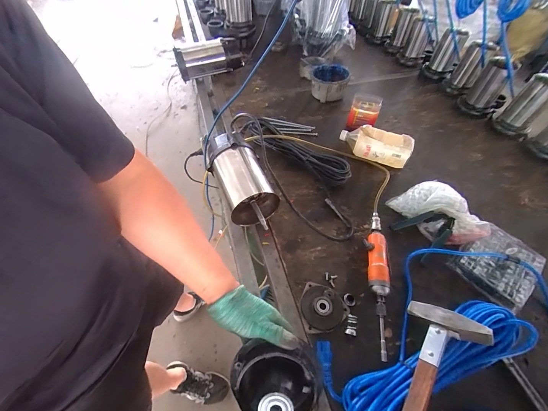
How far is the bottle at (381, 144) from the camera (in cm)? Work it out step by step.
Edges: (339, 136), (411, 154)
Physical span across the line of sight ≈ 23.2 cm
Span in the image = √((411 - 339)² + (154 - 136)²) = 74 px
Focal length ≈ 250 px
Distance = focal length · physical span / span in the image = 250 · 23.2 / 74 = 78.4 cm
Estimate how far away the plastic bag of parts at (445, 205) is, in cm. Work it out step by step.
Edges: (385, 204), (490, 231)
Physical span across the line of sight ≈ 27.5 cm
Span in the image = √((490 - 385)² + (231 - 204)²) = 108 px
Distance = focal length · physical span / span in the image = 250 · 27.5 / 108 = 63.7 cm
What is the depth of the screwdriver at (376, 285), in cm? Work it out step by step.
Edges: (374, 211), (384, 362)
Physical span across the line of sight ≈ 32.4 cm
Span in the image = √((384 - 374)² + (362 - 211)²) = 151 px
Distance = focal length · physical span / span in the image = 250 · 32.4 / 151 = 53.6 cm
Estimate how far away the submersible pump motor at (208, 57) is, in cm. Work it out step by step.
Edges: (176, 63), (239, 49)
Physical span across the line of sight ≈ 27.3 cm
Span in the image = √((239 - 176)² + (63 - 49)²) = 65 px
Distance = focal length · physical span / span in the image = 250 · 27.3 / 65 = 105.0 cm
